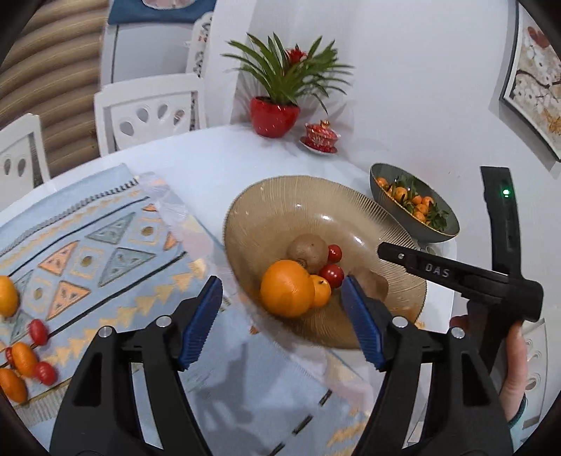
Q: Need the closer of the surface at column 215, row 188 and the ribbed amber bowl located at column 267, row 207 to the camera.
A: the ribbed amber bowl located at column 267, row 207
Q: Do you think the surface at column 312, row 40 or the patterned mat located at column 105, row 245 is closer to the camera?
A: the patterned mat located at column 105, row 245
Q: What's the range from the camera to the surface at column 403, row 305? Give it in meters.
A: 0.231 metres
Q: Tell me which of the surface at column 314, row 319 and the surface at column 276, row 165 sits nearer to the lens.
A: the surface at column 314, row 319
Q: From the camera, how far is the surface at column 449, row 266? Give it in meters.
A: 0.113 metres
